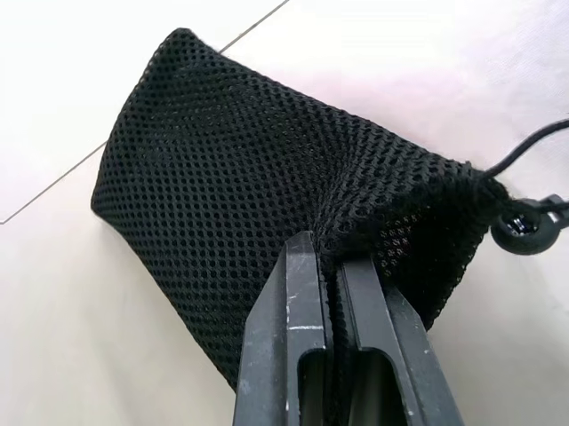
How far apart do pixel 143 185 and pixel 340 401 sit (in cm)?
11.7

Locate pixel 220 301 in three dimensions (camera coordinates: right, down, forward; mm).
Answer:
(-22, 29, 117)

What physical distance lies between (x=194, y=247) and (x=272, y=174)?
39 mm

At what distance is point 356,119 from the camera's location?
112 mm

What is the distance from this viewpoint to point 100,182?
16.0cm

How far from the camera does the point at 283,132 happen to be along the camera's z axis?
124 mm

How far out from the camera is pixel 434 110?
0.418ft

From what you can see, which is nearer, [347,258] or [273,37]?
[347,258]

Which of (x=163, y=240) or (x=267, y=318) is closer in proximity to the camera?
(x=267, y=318)

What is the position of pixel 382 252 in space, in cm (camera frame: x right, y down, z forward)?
(2.3, 0.9, 8.2)

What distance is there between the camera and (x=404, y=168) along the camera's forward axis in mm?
80

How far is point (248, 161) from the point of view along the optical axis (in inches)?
5.08

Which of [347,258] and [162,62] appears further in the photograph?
[162,62]

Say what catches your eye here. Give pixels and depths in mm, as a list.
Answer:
- black drawstring pouch (268, 214): 120 mm

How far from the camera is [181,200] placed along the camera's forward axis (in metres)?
0.135

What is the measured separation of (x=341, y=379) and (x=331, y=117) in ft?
0.269

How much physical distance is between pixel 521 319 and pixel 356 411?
2.75 inches

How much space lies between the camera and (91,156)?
18.8 cm
